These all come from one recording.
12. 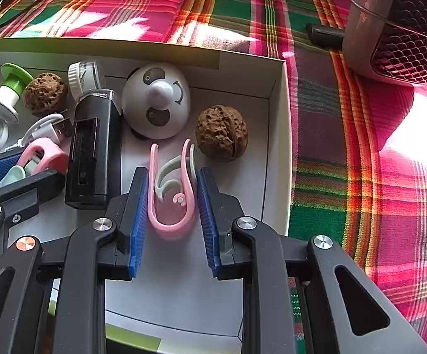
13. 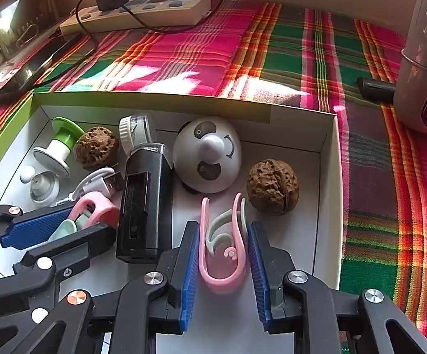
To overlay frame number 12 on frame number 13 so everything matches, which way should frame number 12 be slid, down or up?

Down

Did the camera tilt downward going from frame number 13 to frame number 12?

Yes

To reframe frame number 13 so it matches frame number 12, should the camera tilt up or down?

Down

